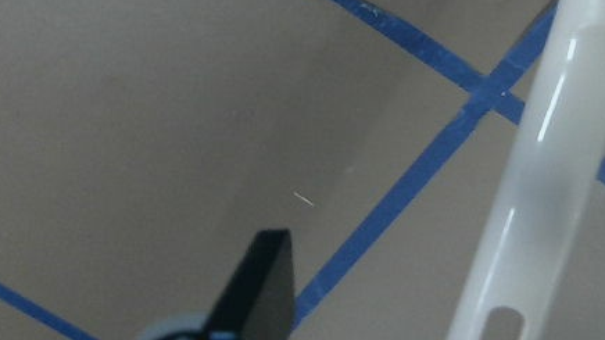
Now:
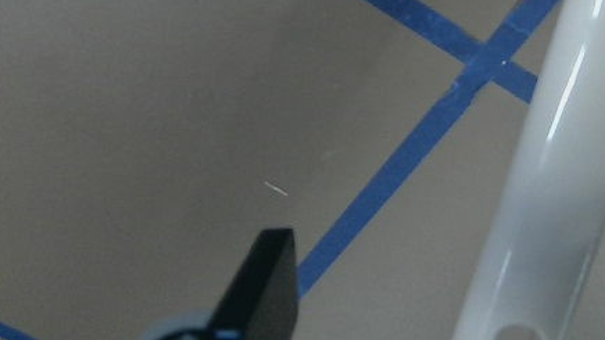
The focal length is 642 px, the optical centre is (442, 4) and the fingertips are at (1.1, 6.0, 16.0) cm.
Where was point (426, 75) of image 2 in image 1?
[437, 103]
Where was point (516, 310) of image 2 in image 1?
[508, 288]
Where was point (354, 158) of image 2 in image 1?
[372, 174]
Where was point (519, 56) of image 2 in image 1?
[516, 88]
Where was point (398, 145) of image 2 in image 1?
[411, 163]
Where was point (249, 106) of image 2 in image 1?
[283, 125]
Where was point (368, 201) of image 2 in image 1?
[383, 213]
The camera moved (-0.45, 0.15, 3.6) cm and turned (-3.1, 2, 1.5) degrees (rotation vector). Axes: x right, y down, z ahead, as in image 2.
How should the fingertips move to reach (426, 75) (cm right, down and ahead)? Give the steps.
Match in image 1: (437, 103)
Lens distortion: small
Corrected for the turn = (437, 103) rotated by (3.1, -2, -1.5) degrees = (417, 68)
Shift in x = 417 - 426 = -9 px, too small to triangulate
Depth ≈ 21.0 cm
Right of the camera = (x - centre x) × depth / focal length = (426 - 442) × 21.0 / 642 = -0.5 cm
Down from the camera = (y - centre y) × depth / focal length = (75 - 4) × 21.0 / 642 = 2.3 cm
Offset = (right, down, depth) - fingertips = (-0.5, 2.3, 21.0) - (1.1, 6.0, 16.0) = (-1.6, -3.7, 5.0) cm
If I closed now, would that point be between the fingertips? no
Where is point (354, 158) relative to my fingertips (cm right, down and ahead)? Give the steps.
Match in image 1: (372, 174)
Lens distortion: small
Corrected for the turn = (372, 174) rotated by (3.1, -2, -1.5) degrees = (354, 140)
Shift in y = 140 - 158 = -18 px
Pixels from centre = 140 - 4 = 136 px
Depth = (focal length × move down - pixels from centre × move ahead) / shift = (642 × 0.15 - 136 × 3.6) / (-18) = (96.3 - 489.6) / (-18) = -393.3 / (-18) = 21.9 cm
Right of the camera = (x - centre x) × depth / focal length = (354 - 442) × 21.9 / 642 = -3.0 cm
Down from the camera = (y - centre y) × depth / focal length = (158 - 4) × 21.9 / 642 = 5.3 cm
Offset = (right, down, depth) - fingertips = (-3.0, 5.3, 21.9) - (1.1, 6.0, 16.0) = (-4.1, -0.7, 5.9) cm
If I closed now, would that point be between the fingertips? no
